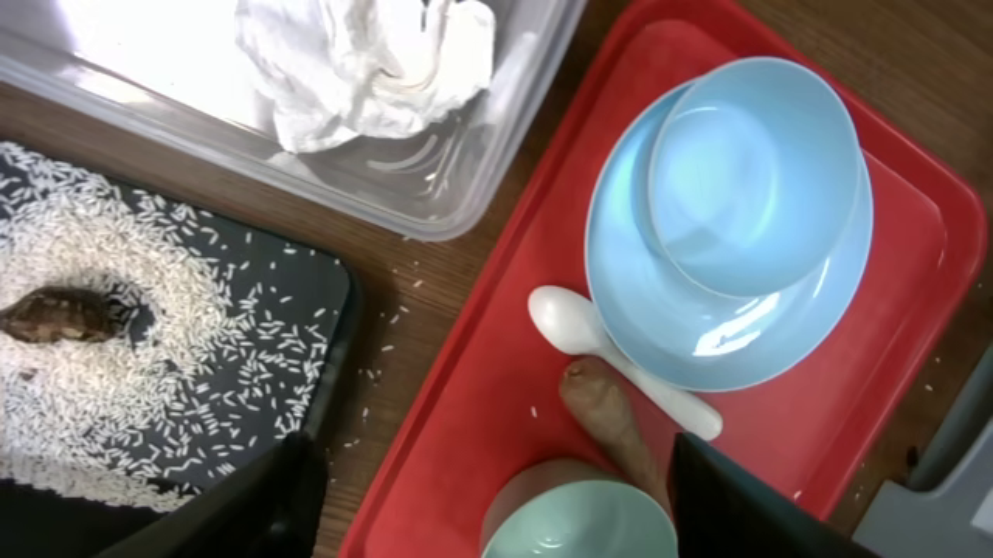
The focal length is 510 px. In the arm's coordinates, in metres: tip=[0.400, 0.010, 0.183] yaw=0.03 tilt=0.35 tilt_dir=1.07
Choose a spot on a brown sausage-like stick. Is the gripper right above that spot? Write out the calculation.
Brown sausage-like stick: pixel (591, 392)
Spot straight below the gripper: (432, 287)
Gap right in the image: about 0.085 m
Gap up in the image: about -0.056 m
Image right, in the arm's axes = (cos(yaw), sin(yaw)) = (cos(0.03), sin(0.03)) = (1.000, 0.030)
Image up, in the arm's axes = (-sin(yaw), cos(yaw)) = (-0.030, 1.000)
Move = gap right * image right + gap up * image up = 0.085 * (1.000, 0.030) + (-0.056) * (-0.030, 1.000) = (0.087, -0.053) m
Target = tip + move = (0.400, 0.010) + (0.087, -0.053) = (0.487, -0.043) m
Distance to move = sqrt(0.087^2 + (-0.053)^2) = 0.102 m
Lined up (within 0.02 m)? 0.102 >= 0.02, so no
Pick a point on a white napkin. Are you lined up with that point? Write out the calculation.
White napkin: pixel (366, 64)
Spot straight below the gripper: (432, 287)
Gap right in the image: about -0.031 m
Gap up in the image: about 0.109 m
Image right, in the arm's axes = (cos(yaw), sin(yaw)) = (cos(0.03), sin(0.03)) = (1.000, 0.030)
Image up, in the arm's axes = (-sin(yaw), cos(yaw)) = (-0.030, 1.000)
Move = gap right * image right + gap up * image up = -0.031 * (1.000, 0.030) + 0.109 * (-0.030, 1.000) = (-0.034, 0.108) m
Target = tip + move = (0.400, 0.010) + (-0.034, 0.108) = (0.366, 0.118) m
Distance to move = sqrt((-0.034)^2 + 0.108^2) = 0.113 m
Lined up (within 0.02 m)? 0.113 >= 0.02, so no
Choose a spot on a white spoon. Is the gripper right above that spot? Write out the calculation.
White spoon: pixel (563, 310)
Spot straight below the gripper: (432, 287)
Gap right in the image: about 0.075 m
Gap up in the image: about -0.013 m
Image right, in the arm's axes = (cos(yaw), sin(yaw)) = (cos(0.03), sin(0.03)) = (1.000, 0.030)
Image up, in the arm's axes = (-sin(yaw), cos(yaw)) = (-0.030, 1.000)
Move = gap right * image right + gap up * image up = 0.075 * (1.000, 0.030) + (-0.013) * (-0.030, 1.000) = (0.075, -0.011) m
Target = tip + move = (0.400, 0.010) + (0.075, -0.011) = (0.475, -0.001) m
Distance to move = sqrt(0.075^2 + (-0.011)^2) = 0.076 m
Lined up (within 0.02 m)? 0.076 >= 0.02, so no
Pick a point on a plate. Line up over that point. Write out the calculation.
Plate: pixel (716, 341)
Spot straight below the gripper: (432, 287)
Gap right in the image: about 0.177 m
Gap up in the image: about -0.036 m
Image right, in the arm's axes = (cos(yaw), sin(yaw)) = (cos(0.03), sin(0.03)) = (1.000, 0.030)
Image up, in the arm's axes = (-sin(yaw), cos(yaw)) = (-0.030, 1.000)
Move = gap right * image right + gap up * image up = 0.177 * (1.000, 0.030) + (-0.036) * (-0.030, 1.000) = (0.178, -0.031) m
Target = tip + move = (0.400, 0.010) + (0.178, -0.031) = (0.578, -0.021) m
Distance to move = sqrt(0.178^2 + (-0.031)^2) = 0.181 m
Lined up before the move (within 0.02 m)? 0.181 >= 0.02, so no
